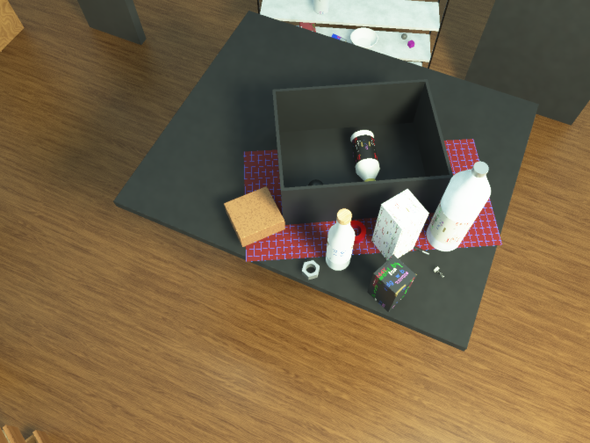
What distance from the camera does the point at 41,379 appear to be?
6.173ft

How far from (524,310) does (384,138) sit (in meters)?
1.013

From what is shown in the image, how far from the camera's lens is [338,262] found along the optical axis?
3.974ft

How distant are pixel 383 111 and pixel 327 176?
0.786 feet

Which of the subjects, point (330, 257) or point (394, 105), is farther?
point (394, 105)

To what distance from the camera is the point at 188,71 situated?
2555 millimetres

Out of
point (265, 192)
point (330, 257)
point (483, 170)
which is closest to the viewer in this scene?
point (483, 170)

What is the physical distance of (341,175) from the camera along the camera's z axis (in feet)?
4.526

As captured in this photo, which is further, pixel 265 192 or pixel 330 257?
pixel 265 192

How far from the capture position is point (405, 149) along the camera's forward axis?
1415mm

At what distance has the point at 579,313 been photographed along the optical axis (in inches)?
77.08

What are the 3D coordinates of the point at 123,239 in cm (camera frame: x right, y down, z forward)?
(-70.5, 7.4, 213.5)

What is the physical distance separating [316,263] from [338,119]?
0.419m

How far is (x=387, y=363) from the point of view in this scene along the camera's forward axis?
1.884 m

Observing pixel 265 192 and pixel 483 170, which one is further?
pixel 265 192

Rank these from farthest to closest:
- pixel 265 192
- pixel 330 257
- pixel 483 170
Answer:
pixel 265 192 > pixel 330 257 > pixel 483 170

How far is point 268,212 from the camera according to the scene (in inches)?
50.32

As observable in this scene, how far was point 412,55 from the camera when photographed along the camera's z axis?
233.1 centimetres

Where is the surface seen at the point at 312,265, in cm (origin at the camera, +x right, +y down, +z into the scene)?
(4.2, 10.6, 125.1)

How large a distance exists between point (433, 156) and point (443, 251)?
243 mm

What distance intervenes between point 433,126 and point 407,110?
0.507ft

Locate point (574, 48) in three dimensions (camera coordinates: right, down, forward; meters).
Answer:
(1.132, -0.698, 2.046)

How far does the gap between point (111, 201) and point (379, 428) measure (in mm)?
1413
